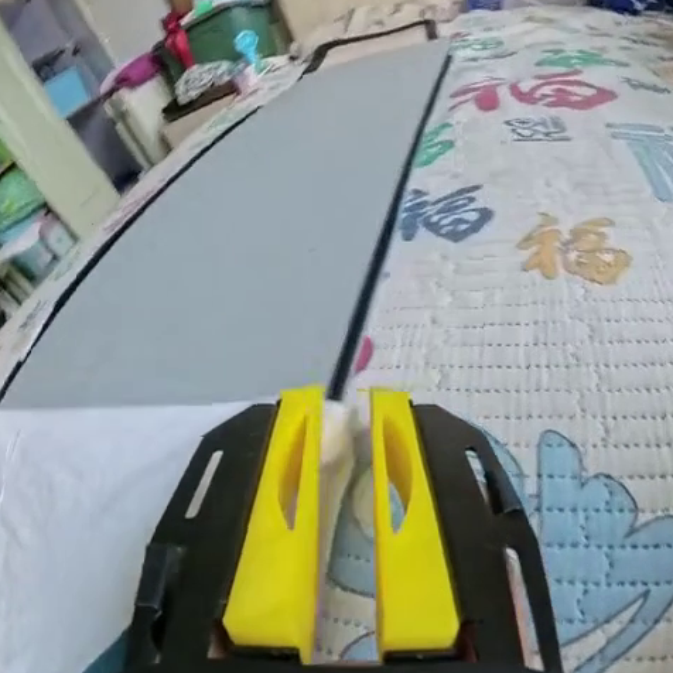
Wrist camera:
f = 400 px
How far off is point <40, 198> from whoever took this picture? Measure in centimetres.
323.5 cm
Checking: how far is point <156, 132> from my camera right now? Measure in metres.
3.162 m
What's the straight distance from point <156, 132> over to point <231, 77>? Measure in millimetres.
1078 mm
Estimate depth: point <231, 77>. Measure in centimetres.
249.3 cm
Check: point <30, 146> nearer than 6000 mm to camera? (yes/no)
yes
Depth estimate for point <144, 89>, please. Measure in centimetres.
293.1 cm
